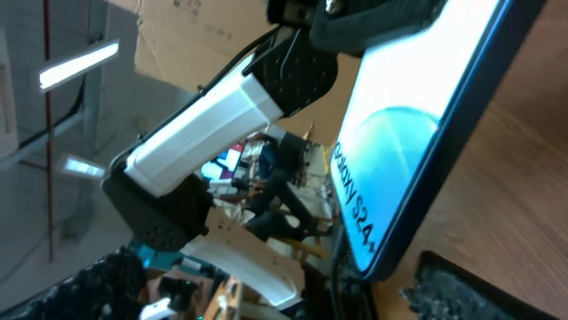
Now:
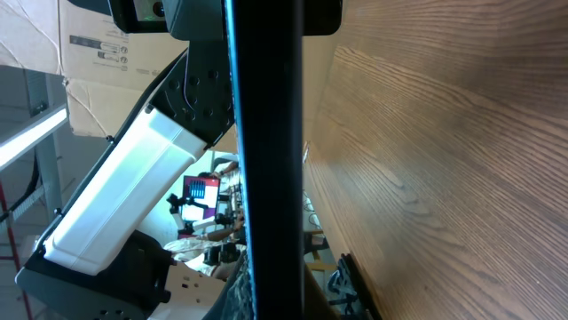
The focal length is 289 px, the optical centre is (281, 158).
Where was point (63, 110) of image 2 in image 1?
[116, 45]
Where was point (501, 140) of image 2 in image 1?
[540, 174]
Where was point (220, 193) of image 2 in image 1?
[241, 159]
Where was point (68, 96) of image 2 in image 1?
[139, 35]
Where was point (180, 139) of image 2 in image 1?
[263, 104]
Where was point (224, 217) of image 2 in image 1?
[240, 182]
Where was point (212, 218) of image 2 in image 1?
[229, 180]
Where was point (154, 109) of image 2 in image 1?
[250, 74]
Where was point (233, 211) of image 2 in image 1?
[250, 179]
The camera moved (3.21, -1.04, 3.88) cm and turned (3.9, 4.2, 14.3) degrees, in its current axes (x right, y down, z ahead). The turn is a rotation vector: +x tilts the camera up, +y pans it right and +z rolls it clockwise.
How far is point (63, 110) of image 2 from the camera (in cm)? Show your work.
Same point in image 1: (116, 45)
Lens distortion: small
Corrected for the turn = (116, 45) rotated by (-3.9, -4.2, -14.3) degrees = (69, 110)
Disparity in x = 69 − 63 = 6 px, too small to triangulate
Estimated depth ≈ 280.5 cm
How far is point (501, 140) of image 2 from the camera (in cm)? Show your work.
Same point in image 1: (540, 174)
Lens distortion: small
Corrected for the turn = (540, 174) rotated by (-3.9, -4.2, -14.3) degrees = (503, 134)
Disparity in y = 134 − 140 = -6 px, too small to triangulate
Estimated depth ≈ 30.7 cm
